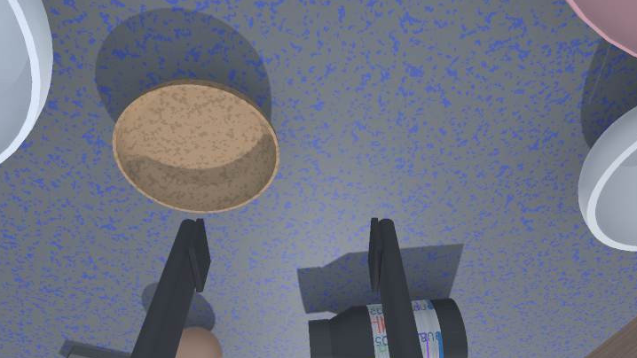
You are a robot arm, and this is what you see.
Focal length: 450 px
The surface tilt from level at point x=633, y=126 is 76°.
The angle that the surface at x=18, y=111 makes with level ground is 60°.
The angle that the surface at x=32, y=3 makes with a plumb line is 5°.
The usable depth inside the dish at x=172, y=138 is 1.2 cm.
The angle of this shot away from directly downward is 42°.
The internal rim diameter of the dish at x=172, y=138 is 6.8 cm.
